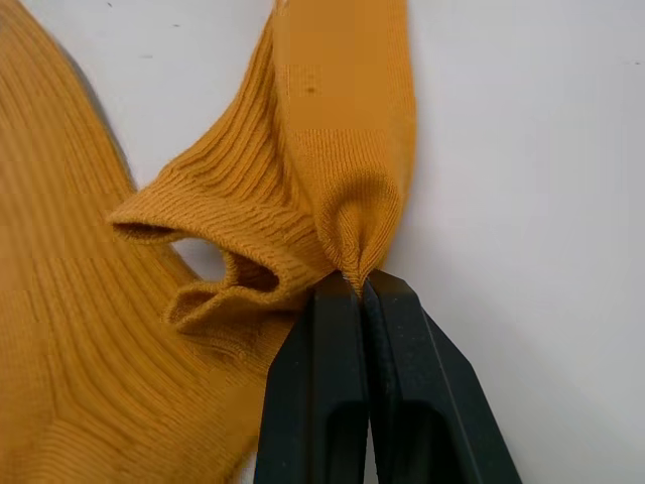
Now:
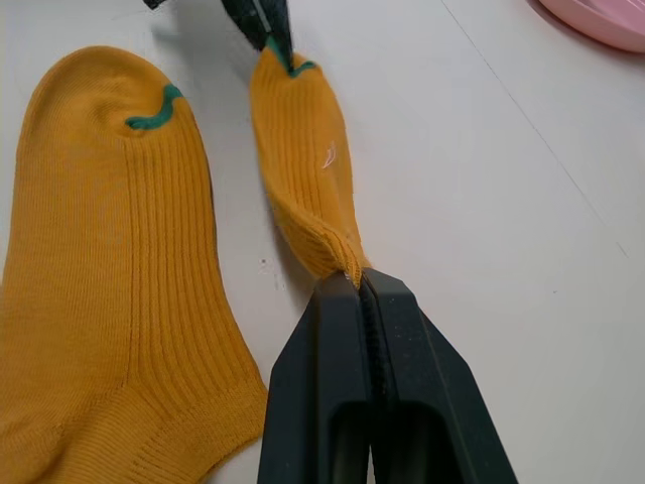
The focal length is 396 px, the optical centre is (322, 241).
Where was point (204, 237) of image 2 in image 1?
[100, 167]
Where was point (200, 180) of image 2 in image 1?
[68, 93]
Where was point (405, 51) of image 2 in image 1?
out of view
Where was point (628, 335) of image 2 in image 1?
out of view
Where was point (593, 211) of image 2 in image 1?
out of view
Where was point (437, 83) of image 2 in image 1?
out of view
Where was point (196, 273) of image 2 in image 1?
[103, 221]
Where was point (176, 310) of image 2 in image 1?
[92, 283]
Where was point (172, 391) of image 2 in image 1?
[122, 402]
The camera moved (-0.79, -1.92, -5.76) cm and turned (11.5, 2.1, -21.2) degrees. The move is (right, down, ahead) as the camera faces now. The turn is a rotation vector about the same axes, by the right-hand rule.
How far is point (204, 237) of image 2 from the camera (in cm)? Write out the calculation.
In image 1: (100, 167)
Lens distortion: small
Corrected for the turn = (100, 167) rotated by (-11.5, -2.1, 21.2) degrees = (116, 169)
Shift in x = 116 − 204 = -88 px
Pixels from centre = 116 − 322 = -206 px
Depth = (focal length × move right − pixels from centre × move ahead) / shift = (396 × (-0.79) − (-206) × (-5.76)) / (-88) = (-312.84 − 1186.56) / (-88) = -1499.4 / (-88) = 17.0 cm
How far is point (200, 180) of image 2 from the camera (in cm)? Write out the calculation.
In image 1: (68, 93)
Lens distortion: small
Corrected for the turn = (68, 93) rotated by (-11.5, -2.1, 21.2) degrees = (121, 96)
Shift in y = 96 − 180 = -84 px
Pixels from centre = 96 − 241 = -145 px
Depth = (focal length × move down − pixels from centre × move ahead) / shift = (396 × (-1.92) − (-145) × (-5.76)) / (-84) = (-760.32 − 835.2) / (-84) = -1595.52 / (-84) = 19.0 cm
